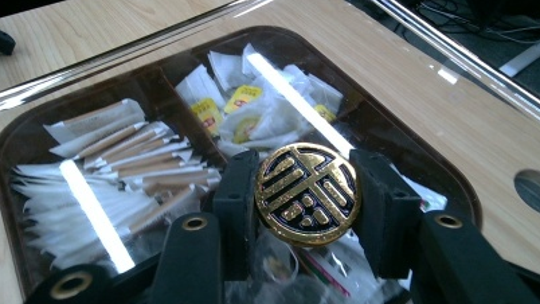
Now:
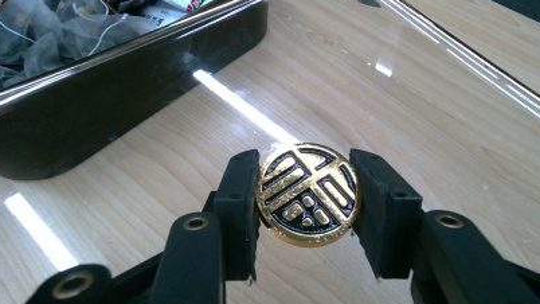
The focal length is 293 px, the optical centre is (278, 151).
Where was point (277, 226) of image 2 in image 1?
moved
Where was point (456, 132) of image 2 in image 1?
out of view
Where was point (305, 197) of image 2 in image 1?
moved
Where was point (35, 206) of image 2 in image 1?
out of view
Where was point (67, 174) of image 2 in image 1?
out of view
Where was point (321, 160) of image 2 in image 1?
moved
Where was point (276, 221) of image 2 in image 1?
moved
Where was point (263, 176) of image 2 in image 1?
moved
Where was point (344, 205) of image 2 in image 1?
moved
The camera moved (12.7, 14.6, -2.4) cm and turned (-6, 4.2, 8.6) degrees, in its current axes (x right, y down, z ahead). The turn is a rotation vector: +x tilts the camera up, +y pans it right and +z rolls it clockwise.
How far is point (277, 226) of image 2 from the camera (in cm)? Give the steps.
Match in image 1: it moved, so can't triangulate
Estimated depth ≈ 8.3 cm
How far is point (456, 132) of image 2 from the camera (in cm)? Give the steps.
Match in image 1: out of view, so can't triangulate
Estimated depth ≈ 23.3 cm
